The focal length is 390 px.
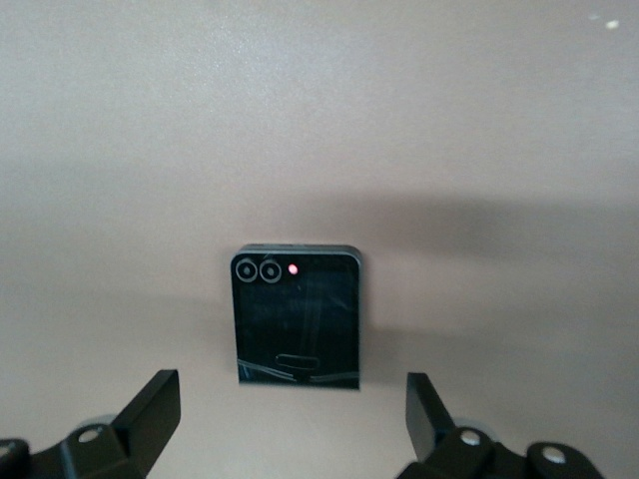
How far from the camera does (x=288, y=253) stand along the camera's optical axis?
20.6cm

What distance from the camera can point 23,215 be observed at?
0.773 feet

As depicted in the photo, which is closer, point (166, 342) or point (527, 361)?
point (527, 361)

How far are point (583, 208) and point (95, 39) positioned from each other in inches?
10.68

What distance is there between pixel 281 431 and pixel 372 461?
0.062 m

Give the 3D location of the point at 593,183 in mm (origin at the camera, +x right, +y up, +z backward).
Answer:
(137, 29, -193)

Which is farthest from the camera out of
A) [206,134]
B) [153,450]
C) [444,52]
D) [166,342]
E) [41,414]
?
[41,414]

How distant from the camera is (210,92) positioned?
0.670ft

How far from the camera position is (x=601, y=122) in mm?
186

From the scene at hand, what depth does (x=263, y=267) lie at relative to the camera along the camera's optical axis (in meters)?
0.209

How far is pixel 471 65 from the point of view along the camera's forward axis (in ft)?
0.612

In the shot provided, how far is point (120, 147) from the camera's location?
218 mm

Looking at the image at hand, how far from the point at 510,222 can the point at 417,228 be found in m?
0.048

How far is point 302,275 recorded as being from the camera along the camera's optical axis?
0.208m

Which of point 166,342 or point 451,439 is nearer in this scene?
point 451,439

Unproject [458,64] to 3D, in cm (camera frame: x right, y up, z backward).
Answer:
(6.7, 8.6, -18.7)

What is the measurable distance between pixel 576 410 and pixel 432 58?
8.43 inches

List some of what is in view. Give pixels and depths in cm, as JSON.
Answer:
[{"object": "small black phone", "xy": [296, 315], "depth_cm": 21.4}]
